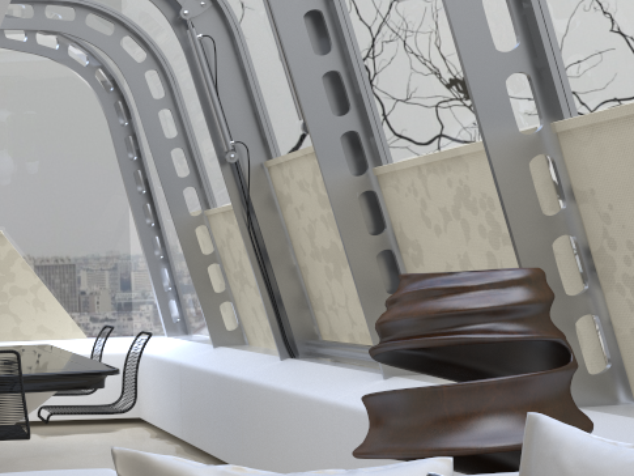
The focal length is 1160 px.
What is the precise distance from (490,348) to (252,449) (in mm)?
3411

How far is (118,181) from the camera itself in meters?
10.1

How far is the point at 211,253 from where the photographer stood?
8.55 m

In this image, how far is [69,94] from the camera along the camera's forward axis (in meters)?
9.81

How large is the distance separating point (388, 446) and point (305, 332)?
3.88 m

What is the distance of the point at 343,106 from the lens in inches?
224

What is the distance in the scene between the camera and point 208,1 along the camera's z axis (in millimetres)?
6903

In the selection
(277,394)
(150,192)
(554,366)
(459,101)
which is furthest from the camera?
(150,192)

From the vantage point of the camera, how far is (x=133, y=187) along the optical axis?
9914 mm

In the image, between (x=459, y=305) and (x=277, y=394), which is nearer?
(x=459, y=305)

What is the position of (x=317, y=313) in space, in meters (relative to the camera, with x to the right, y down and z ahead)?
(0.00, 0.45, 6.98)

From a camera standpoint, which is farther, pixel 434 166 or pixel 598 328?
pixel 434 166

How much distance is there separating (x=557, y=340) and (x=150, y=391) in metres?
6.56

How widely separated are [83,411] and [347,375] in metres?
1.85

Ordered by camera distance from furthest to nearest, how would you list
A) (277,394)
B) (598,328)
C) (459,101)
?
(277,394) → (459,101) → (598,328)

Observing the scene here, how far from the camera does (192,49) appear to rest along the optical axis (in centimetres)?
684

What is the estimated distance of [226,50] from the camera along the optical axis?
6938mm

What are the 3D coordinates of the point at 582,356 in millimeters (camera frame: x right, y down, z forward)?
(935, 423, 4221)

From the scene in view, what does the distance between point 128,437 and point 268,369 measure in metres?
2.51

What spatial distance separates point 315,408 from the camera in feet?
19.0

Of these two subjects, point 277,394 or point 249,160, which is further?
point 249,160

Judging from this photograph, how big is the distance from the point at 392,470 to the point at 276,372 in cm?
486

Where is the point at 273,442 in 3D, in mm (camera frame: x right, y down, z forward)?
(-238, 1138, 6411)
